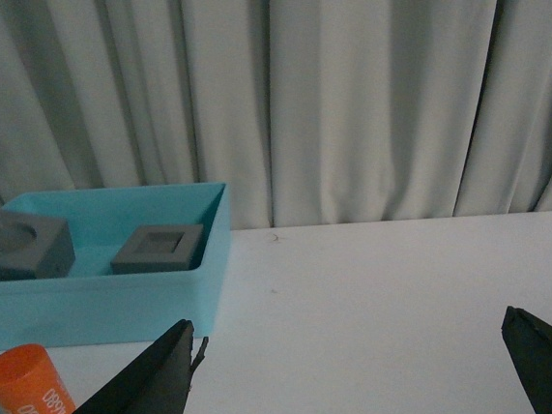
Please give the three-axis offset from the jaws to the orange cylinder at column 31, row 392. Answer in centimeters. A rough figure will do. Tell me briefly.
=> Move 24 centimetres left, 21 centimetres down and 14 centimetres forward.
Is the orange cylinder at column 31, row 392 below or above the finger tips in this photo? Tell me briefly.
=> In the photo, the orange cylinder at column 31, row 392 is below the finger tips.
